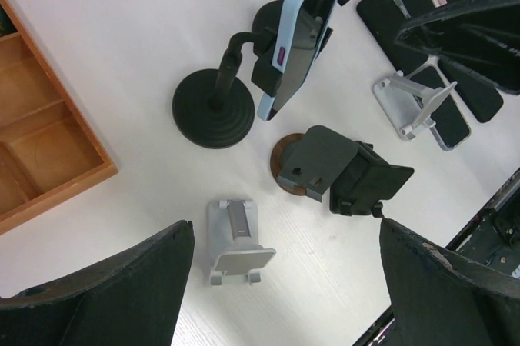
**Question:** How far forward is the phone at [303, 22], measured from the fingertips along where the gripper points? Answer in a sentence.
**Answer:** The axial distance from the jaws to the phone at [303, 22] is 15.8 cm.

**Question:** Teleop check — nudging the hand 30 cm forward, would it still be short of the wooden tray at [33, 159]?
**Answer:** Nope.

**Question:** Lateral shift needed to align the end effector with the wooden tray at [33, 159]? Answer in a sentence.
**Answer:** I need to move sideways to line up with the wooden tray at [33, 159], and the move is 29.5 cm left.

**Question:** The phone at [303, 22] sideways from the fingers: how far? Answer in a sentence.
**Answer:** The side-to-side move that centers the gripper on the phone at [303, 22] is 1.3 cm right.

